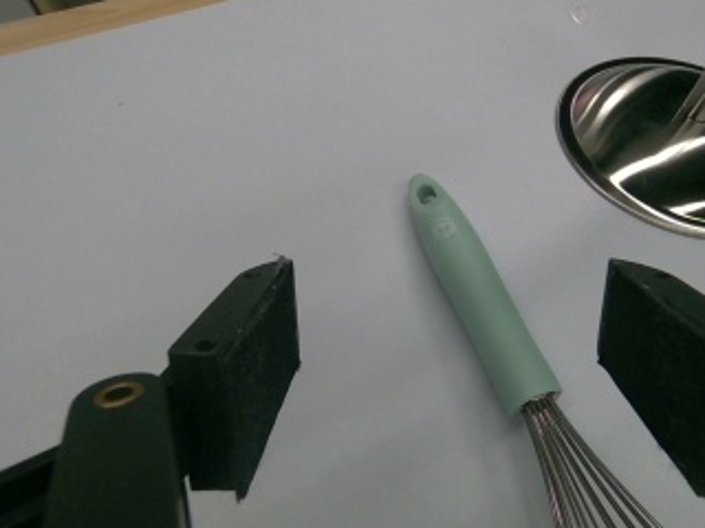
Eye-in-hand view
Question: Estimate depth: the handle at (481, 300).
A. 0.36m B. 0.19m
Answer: B. 0.19m

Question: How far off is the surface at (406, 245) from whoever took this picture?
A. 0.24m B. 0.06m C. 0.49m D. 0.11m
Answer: A. 0.24m

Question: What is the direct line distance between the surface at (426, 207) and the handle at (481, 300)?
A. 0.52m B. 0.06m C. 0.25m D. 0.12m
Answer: B. 0.06m

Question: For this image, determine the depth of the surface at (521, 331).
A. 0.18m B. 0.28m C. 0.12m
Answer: A. 0.18m

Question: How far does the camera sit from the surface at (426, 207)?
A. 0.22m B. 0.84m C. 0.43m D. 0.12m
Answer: A. 0.22m

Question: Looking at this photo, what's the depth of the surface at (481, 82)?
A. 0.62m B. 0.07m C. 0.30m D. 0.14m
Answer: C. 0.30m

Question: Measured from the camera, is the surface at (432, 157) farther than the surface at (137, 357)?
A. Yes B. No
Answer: A. Yes

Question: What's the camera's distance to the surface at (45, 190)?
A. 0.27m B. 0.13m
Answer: A. 0.27m

